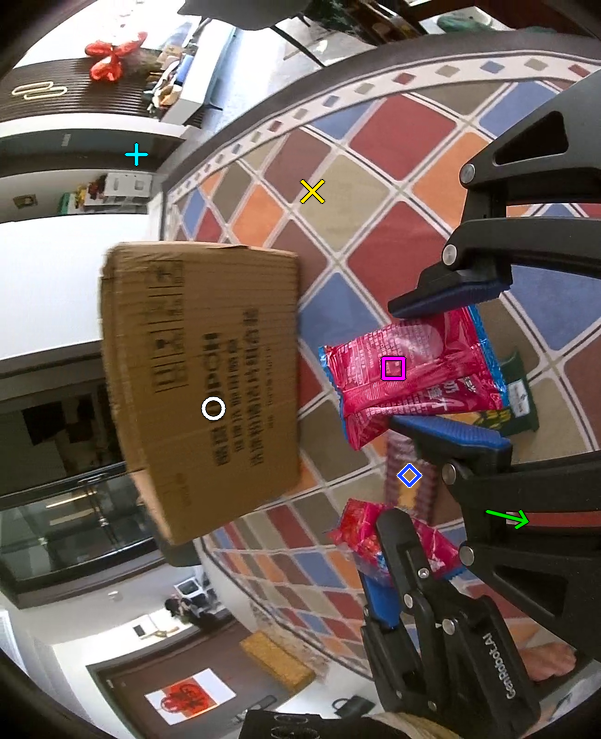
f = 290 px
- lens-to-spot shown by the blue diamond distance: 19.3 cm
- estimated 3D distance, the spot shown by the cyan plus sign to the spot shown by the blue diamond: 366.9 cm
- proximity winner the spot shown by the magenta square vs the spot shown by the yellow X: The spot shown by the magenta square
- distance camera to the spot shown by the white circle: 19.2 cm
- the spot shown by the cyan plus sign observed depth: 200.8 cm
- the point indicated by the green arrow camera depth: 14.1 cm
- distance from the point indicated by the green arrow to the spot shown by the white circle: 24.4 cm
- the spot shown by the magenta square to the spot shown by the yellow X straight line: 18.6 cm
